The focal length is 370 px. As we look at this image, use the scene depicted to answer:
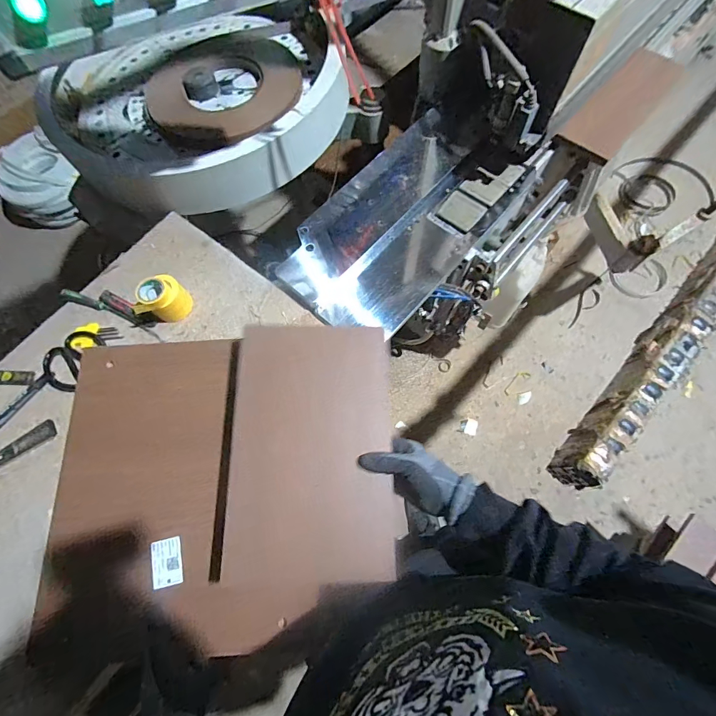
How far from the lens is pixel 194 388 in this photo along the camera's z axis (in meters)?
0.603

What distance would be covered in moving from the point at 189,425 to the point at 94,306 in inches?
12.31

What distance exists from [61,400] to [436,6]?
0.946 meters

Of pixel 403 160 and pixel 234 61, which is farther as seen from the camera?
pixel 234 61

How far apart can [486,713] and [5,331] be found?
7.461 ft

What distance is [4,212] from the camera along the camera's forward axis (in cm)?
185.2

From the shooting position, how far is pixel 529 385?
160.2 centimetres

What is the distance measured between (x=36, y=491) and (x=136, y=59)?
100.3 cm

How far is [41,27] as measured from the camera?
15.90 inches

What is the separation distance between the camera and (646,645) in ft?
0.735

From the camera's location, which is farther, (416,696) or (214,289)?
(214,289)

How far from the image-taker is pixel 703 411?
1.573 meters

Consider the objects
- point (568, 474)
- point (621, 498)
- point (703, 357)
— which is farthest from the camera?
point (703, 357)

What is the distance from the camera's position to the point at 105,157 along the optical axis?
80.1cm

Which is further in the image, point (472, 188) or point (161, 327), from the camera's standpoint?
point (472, 188)

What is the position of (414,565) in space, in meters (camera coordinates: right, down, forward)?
(0.073, 0.270, 0.484)

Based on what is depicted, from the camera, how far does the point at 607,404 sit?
65.1 cm

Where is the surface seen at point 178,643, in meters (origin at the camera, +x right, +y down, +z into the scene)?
(-0.230, 0.367, 0.476)

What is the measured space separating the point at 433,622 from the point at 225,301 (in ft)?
1.875

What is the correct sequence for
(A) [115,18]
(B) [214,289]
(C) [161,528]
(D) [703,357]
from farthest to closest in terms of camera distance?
(D) [703,357]
(B) [214,289]
(C) [161,528]
(A) [115,18]

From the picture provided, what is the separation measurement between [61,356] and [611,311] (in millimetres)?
2037

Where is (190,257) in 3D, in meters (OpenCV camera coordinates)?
(-0.321, -0.192, 0.721)

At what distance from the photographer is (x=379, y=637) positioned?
362 millimetres
